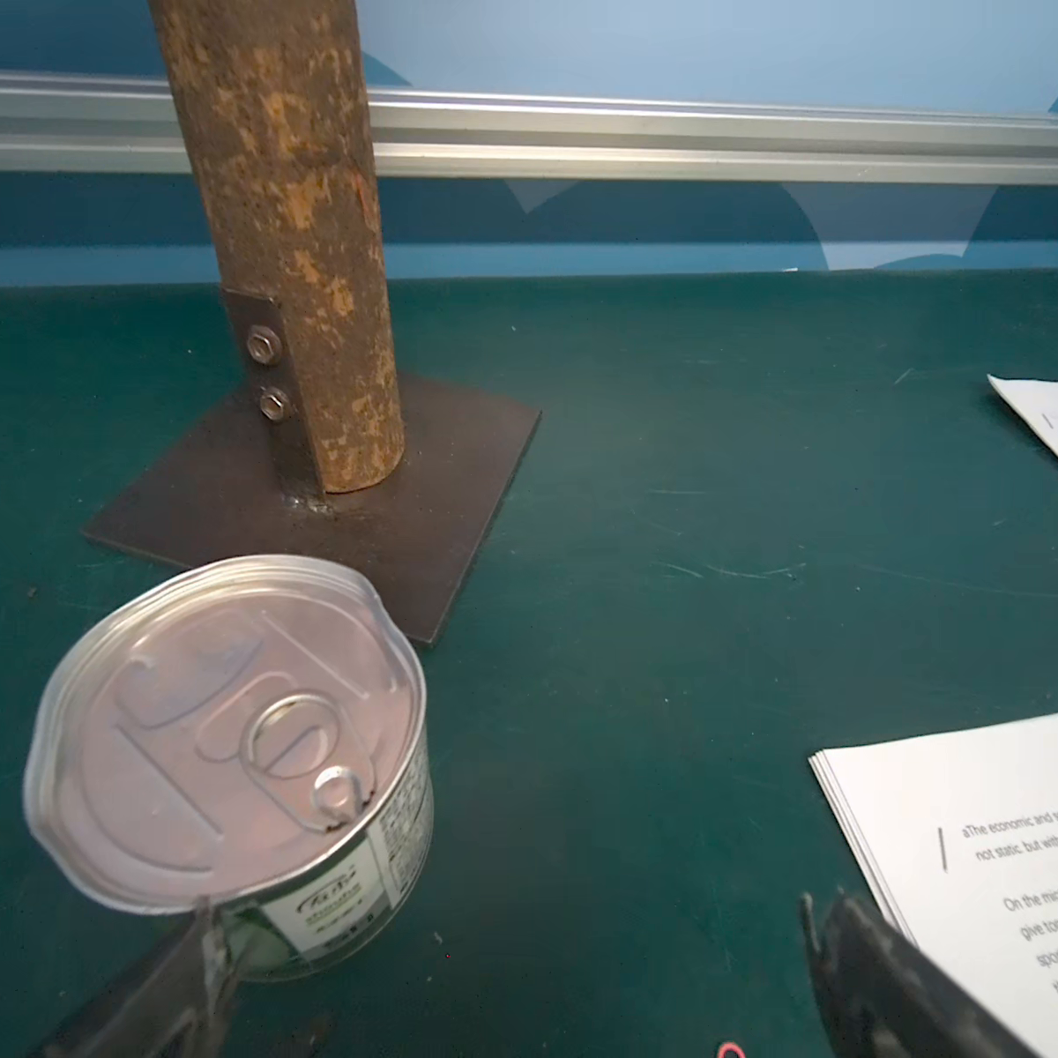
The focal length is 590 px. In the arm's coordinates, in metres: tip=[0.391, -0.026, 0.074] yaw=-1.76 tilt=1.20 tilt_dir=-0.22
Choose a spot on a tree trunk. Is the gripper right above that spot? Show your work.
Tree trunk: at (283, 230)
Where the gripper would land: (504, 993)
Error right in the image ≈ -0.072 m
Error up in the image ≈ 0.159 m
Image right, in the arm's axes = (cos(yaw), sin(yaw)) = (cos(-1.76), sin(-1.76)) = (-0.188, -0.982)
Image up, in the arm's axes = (-sin(yaw), cos(yaw)) = (0.982, -0.188)
Move = error right × image right + error up × image up = -0.072 × (-0.188, -0.982) + 0.159 × (0.982, -0.188) = (0.170, 0.041) m
Target = tip + move = (0.391, -0.026) + (0.170, 0.041) = (0.561, 0.015) m
Distance to move = √(0.170² + 0.041²) = 0.175 m
Lined up (within 0.02 m)? 0.175 ≥ 0.02, so no
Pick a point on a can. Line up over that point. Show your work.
Can: at (241, 733)
Where the gripper would land: (504, 993)
Error right in the image ≈ -0.056 m
Error up in the image ≈ 0.031 m
Image right, in the arm's axes = (cos(yaw), sin(yaw)) = (cos(-1.76), sin(-1.76)) = (-0.188, -0.982)
Image up, in the arm's axes = (-sin(yaw), cos(yaw)) = (0.982, -0.188)
Move = error right × image right + error up × image up = -0.056 × (-0.188, -0.982) + 0.031 × (0.982, -0.188) = (0.041, 0.049) m
Target = tip + move = (0.391, -0.026) + (0.041, 0.049) = (0.432, 0.023) m
Distance to move = √(0.041² + 0.049²) = 0.064 m
Lined up to begin with (within 0.02 m)? 0.064 ≥ 0.02, so no
